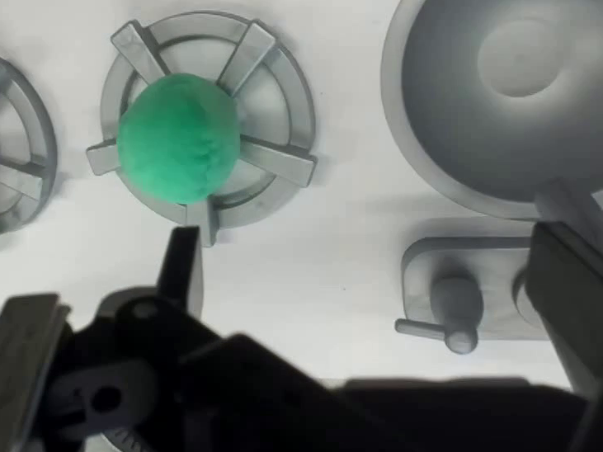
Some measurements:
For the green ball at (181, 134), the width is 63 mm.
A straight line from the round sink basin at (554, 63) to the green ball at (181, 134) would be 214 mm long.
